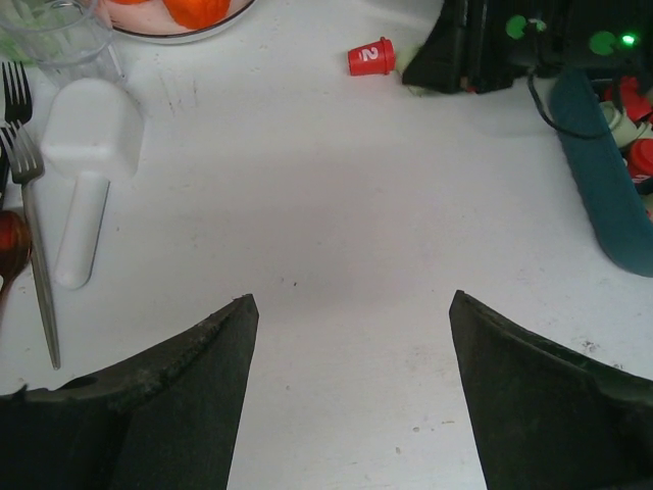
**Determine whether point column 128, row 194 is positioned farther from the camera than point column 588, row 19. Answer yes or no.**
Yes.

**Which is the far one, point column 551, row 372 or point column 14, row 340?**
point column 14, row 340

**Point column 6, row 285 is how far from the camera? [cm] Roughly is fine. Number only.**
32

